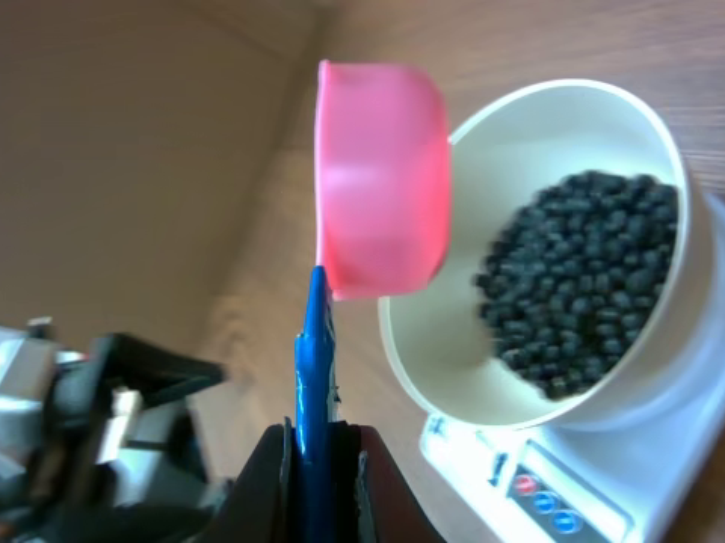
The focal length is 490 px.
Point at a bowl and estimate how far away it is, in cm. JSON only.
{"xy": [567, 127], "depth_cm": 23.8}
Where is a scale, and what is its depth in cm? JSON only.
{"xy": [577, 483], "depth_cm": 24.6}
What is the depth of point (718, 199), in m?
0.23
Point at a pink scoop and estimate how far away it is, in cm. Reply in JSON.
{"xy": [382, 178], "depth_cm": 12.2}
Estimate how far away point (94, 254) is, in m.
0.89
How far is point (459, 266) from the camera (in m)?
0.31
